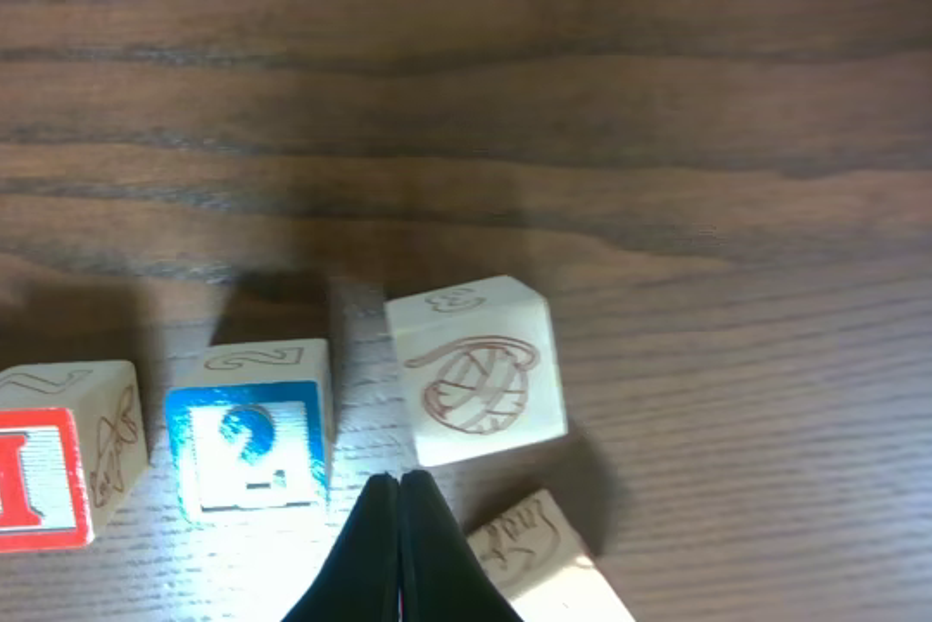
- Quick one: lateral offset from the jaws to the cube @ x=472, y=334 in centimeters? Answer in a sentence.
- With respect to the gripper tips, the lateral displacement of the cube @ x=472, y=334 is 1.5 centimetres right.
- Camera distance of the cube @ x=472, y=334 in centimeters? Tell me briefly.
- The cube @ x=472, y=334 is at a depth of 10.6 centimetres.
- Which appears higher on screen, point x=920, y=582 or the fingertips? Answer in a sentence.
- The fingertips are higher in the 2D image.
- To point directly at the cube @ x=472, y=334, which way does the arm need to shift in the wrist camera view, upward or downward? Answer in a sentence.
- To face the cube @ x=472, y=334 head-on, the arm should shift in its camera frame up.
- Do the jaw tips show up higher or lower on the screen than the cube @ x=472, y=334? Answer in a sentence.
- The jaw tips are lower in the image.
